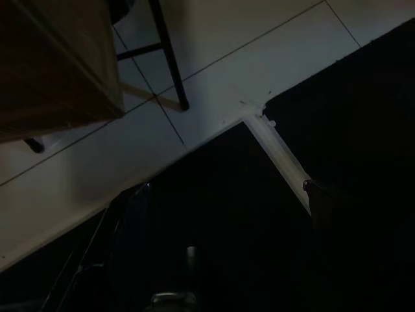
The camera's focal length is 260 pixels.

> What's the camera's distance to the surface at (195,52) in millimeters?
I'd say 790 millimetres.
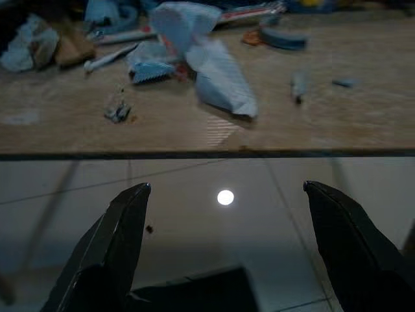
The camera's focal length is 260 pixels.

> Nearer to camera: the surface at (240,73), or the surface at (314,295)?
The surface at (240,73) is in front.
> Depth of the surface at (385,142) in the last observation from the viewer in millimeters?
About 188 millimetres.
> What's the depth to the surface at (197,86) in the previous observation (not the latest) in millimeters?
It's about 766 millimetres away.
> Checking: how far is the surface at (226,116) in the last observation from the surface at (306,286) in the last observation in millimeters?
roughly 776 millimetres
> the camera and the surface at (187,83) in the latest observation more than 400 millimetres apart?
No
